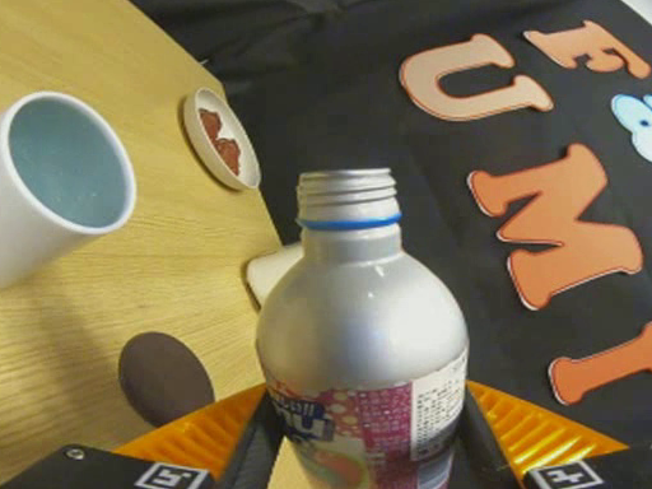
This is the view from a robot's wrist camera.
Give a pixel on a lifted bottle, and its distance along the optical axis in inches.
(x=361, y=341), 3.9 inches

Range to the spot at (x=532, y=350)? Measure in inches. Leave out the unit.
28.9

